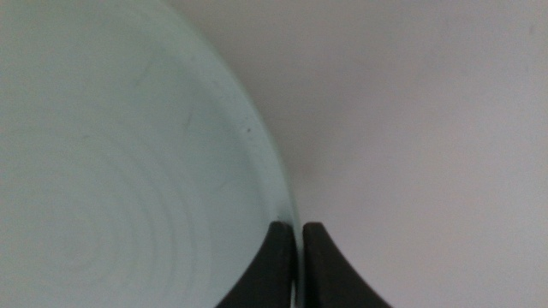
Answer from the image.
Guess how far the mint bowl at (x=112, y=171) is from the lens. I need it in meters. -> roughly 0.139 meters
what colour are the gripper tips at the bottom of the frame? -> They're black.
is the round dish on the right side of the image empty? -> The round dish is on the left side, not the right, and it looks empty.
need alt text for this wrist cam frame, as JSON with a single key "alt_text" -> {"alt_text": "Blurry close-up of a gripper at the rim of a round dish on a plain surface"}
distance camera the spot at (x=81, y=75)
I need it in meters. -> roughly 0.131 meters
